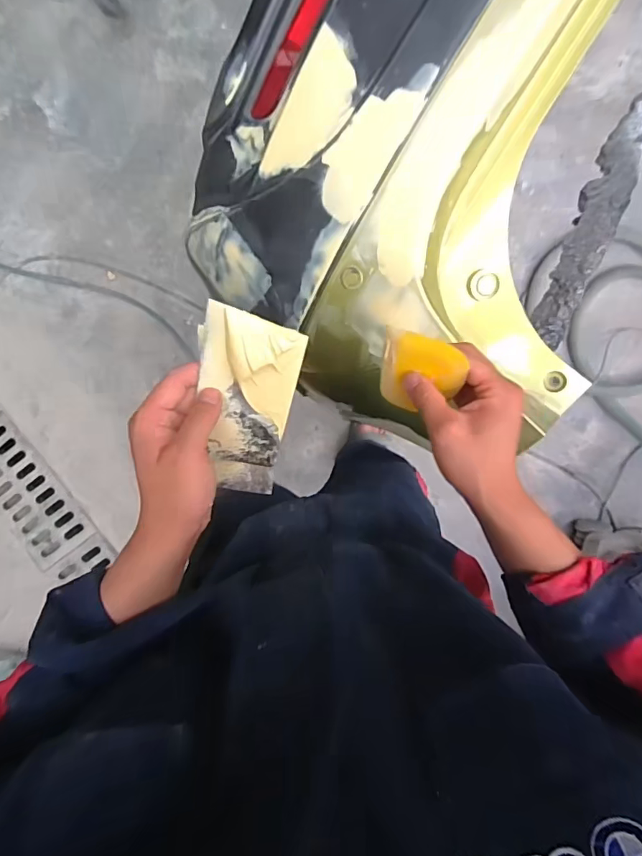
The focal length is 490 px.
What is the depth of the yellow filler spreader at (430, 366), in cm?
41.9
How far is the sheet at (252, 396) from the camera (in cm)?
39.2
